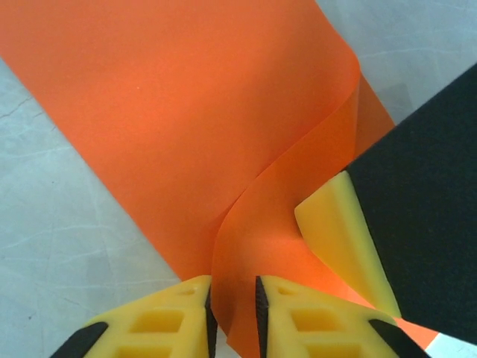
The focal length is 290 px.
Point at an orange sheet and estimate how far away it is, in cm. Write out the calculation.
Pixel: (179, 97)
Opposite edges: (112, 194), (327, 22)
Size in pixels = √((327 - 112)² + (194 - 22)²) = 275 px
Physical size ≈ 9.4 cm
Depth = focal length × physical size / size in pixels = 290 × 9.4 / 275 = 9.9 cm
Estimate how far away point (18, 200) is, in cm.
8.4
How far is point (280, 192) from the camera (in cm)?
9.9
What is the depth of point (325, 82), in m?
0.104
